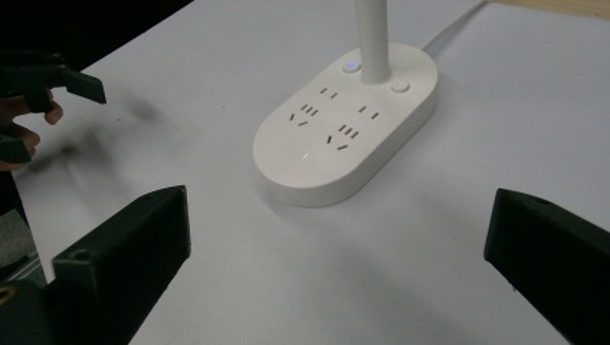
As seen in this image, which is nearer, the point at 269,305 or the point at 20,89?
the point at 269,305

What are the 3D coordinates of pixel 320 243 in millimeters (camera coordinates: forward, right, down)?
(228, 12, 51)

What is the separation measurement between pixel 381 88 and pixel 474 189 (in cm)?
10.6

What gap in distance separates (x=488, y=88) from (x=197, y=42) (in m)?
0.380

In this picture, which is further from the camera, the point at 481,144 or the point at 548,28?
the point at 548,28

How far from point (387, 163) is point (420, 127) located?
0.142 ft

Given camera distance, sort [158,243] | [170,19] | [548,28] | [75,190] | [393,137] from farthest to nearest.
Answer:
1. [170,19]
2. [75,190]
3. [548,28]
4. [393,137]
5. [158,243]

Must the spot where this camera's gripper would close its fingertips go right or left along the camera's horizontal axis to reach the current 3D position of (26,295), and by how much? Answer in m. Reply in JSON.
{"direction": "left", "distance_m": 0.055}

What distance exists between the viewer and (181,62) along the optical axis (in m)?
0.428

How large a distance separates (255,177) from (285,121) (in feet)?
0.187

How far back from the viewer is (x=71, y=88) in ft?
1.033

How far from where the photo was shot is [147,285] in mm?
72

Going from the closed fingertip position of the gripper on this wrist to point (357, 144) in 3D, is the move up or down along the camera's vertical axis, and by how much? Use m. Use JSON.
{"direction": "up", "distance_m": 0.030}

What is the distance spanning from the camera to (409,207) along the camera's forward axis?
0.740 feet

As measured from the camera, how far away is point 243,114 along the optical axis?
331 millimetres

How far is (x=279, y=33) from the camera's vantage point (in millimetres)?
404

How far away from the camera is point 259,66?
375 mm

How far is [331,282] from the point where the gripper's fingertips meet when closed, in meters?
0.118

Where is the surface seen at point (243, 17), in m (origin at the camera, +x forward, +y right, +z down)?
(0.455, -0.088, -0.228)

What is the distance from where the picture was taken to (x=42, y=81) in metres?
0.302

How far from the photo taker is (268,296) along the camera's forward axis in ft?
0.709

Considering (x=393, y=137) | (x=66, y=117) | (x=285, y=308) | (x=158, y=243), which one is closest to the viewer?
(x=158, y=243)

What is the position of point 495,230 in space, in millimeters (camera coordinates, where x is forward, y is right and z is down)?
(89, 55, 16)

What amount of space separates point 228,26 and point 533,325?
47.4 centimetres

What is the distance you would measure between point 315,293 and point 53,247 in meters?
0.260

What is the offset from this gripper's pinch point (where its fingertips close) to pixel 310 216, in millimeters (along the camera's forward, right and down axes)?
(130, -4, 25)

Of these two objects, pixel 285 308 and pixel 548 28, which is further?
pixel 548 28
